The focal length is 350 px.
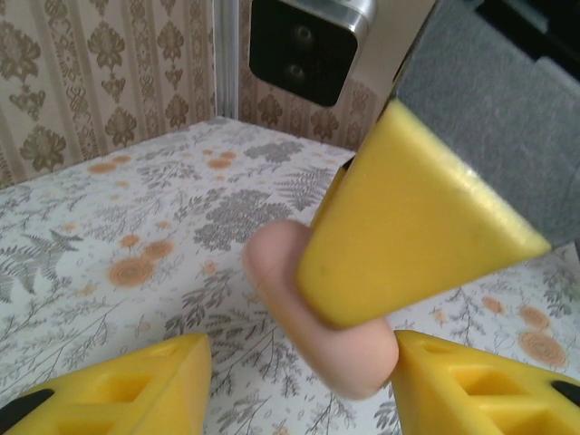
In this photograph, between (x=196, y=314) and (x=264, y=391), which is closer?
(x=264, y=391)

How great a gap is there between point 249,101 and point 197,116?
13.2cm

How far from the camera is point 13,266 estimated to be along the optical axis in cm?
35.2

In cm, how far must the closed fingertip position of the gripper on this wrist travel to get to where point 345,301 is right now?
3.5

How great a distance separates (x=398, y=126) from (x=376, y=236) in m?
0.018

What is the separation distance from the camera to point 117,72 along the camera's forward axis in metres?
0.610

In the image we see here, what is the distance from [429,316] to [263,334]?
162 mm

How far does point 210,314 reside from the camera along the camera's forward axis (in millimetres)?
322

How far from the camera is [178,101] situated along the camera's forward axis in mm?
750

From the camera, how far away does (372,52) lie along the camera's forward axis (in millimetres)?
135

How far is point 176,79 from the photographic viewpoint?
0.726 meters

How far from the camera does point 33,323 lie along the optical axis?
0.974 feet

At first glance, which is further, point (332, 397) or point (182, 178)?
point (182, 178)

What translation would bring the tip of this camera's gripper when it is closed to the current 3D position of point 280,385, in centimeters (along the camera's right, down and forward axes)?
(-1.1, 9.4, 17.5)

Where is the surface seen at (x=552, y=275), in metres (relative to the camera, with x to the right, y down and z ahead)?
(0.308, 0.068, 0.415)

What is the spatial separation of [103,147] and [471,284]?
623 mm

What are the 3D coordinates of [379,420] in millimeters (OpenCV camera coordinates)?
(62, 146, 252)

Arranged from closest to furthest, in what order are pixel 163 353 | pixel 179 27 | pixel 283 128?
pixel 163 353
pixel 179 27
pixel 283 128

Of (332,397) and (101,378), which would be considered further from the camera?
(332,397)

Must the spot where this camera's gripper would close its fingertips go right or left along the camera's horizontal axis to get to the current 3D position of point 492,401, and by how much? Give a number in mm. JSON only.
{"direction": "right", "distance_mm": 32}

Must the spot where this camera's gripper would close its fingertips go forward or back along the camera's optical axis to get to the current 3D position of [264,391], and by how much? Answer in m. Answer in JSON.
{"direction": "forward", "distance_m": 0.169}

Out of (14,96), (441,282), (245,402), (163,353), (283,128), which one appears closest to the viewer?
(441,282)

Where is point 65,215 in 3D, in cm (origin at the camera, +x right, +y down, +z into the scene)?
(-28.3, -0.4, 43.5)

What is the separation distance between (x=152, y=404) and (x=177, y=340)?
1.04 inches

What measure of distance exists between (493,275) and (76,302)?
438 millimetres

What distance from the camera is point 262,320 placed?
1.056 feet

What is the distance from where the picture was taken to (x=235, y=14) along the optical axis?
2.494 ft
